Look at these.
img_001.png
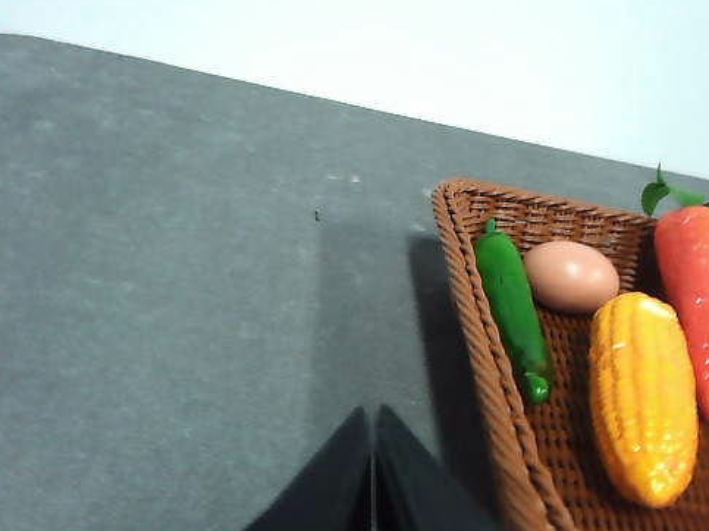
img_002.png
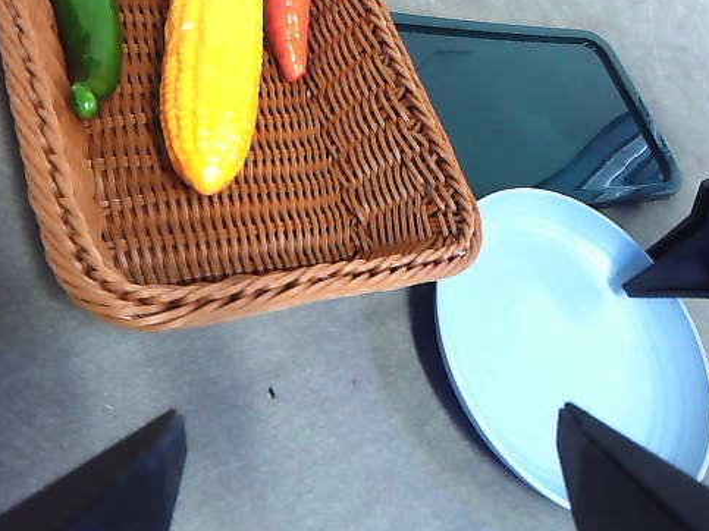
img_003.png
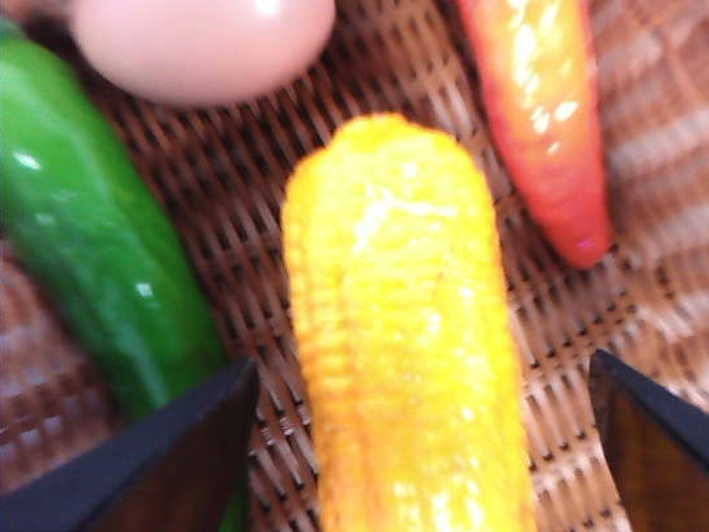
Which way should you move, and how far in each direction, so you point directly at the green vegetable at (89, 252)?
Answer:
About 7.7 cm to the left and 1.8 cm up.
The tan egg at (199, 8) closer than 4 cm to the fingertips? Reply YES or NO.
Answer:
NO
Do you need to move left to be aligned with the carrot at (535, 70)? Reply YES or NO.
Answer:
NO
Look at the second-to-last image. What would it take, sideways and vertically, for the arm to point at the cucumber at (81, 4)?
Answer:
Move 13.8 cm to the left and 7.6 cm up.
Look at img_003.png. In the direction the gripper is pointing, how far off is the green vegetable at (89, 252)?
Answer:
About 2.0 cm, forward only.
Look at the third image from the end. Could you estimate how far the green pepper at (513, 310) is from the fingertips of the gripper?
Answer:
About 24.6 cm.
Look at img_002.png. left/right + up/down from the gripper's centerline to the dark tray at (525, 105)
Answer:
11.3 cm to the right and 0.8 cm up.
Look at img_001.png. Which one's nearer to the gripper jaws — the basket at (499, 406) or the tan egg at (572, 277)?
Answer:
The nearer one: the basket.
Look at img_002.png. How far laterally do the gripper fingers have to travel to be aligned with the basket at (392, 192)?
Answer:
For the basket at (392, 192): 0.9 cm to the right.
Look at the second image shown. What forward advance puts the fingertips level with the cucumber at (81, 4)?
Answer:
The cucumber at (81, 4) is 23.2 cm ahead.
